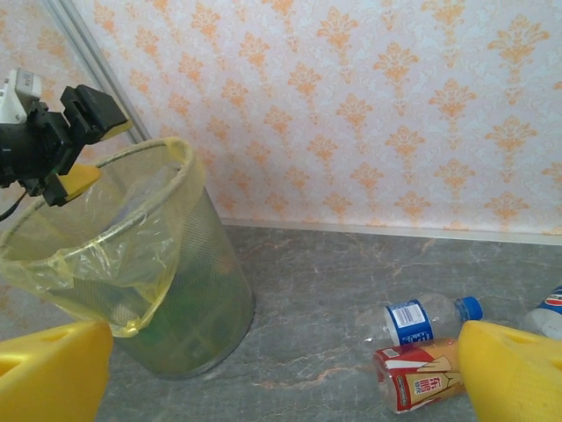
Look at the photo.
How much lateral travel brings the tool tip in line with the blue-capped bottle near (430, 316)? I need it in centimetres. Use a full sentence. The lateral shift required before the jaws line up with the blue-capped bottle near (430, 316) is 17.7 centimeters to the right.
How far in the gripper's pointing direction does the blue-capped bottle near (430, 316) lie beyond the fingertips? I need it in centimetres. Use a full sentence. The remaining forward travel before the fingers are even with the blue-capped bottle near (430, 316) is 24.7 centimeters.
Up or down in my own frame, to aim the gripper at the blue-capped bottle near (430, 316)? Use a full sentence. For pointing at the blue-capped bottle near (430, 316), the required vertical shift in the tool frame is down.
